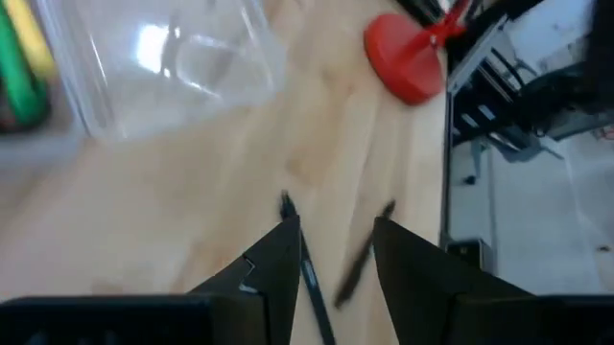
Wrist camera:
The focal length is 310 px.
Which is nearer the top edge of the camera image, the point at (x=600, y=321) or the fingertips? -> the fingertips
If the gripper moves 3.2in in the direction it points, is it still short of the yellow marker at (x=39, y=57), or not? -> yes
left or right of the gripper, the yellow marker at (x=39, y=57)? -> left
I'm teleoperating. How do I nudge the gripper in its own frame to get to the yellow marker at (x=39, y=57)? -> 6.9in to the left; 2.3in up; 4.0in forward
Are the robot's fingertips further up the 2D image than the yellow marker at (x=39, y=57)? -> no
